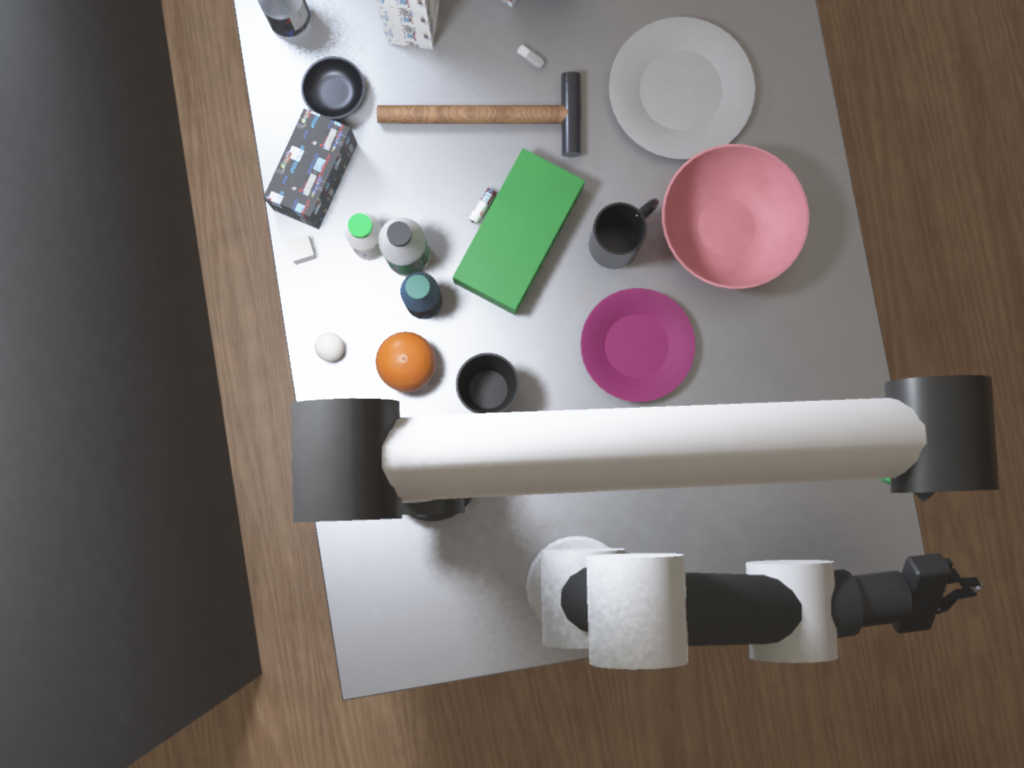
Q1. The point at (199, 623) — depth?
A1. 1.93 m.

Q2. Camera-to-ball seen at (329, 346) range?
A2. 1.67 m.

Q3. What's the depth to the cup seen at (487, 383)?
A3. 1.71 m.

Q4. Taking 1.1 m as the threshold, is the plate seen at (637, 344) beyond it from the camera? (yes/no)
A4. Yes.

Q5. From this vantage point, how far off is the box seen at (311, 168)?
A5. 1.66 m.

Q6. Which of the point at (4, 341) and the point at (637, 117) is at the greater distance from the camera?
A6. The point at (637, 117).

